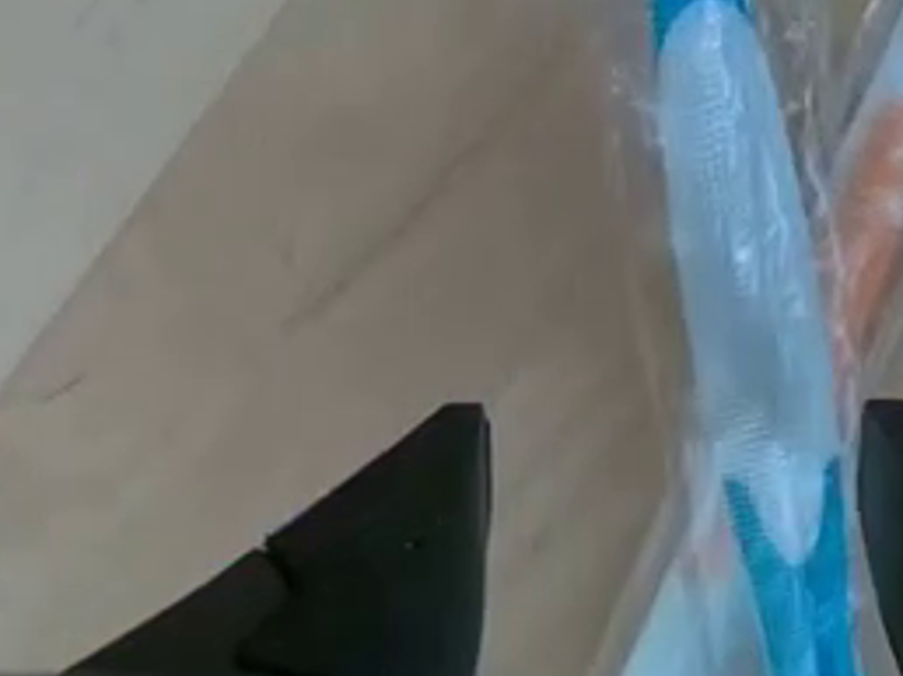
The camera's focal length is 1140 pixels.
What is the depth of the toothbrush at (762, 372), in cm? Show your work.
Actual size ≈ 1.5 cm
Edges: (695, 384), (833, 361)
Size in pixels = √((833 − 695)² + (384 − 361)²) = 140 px
Distance from the camera = focal length × actual size / size in pixels = 1140 × 1.5 / 140 = 12.2 cm
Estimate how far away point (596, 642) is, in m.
0.15
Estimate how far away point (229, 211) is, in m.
0.13
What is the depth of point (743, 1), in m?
0.12
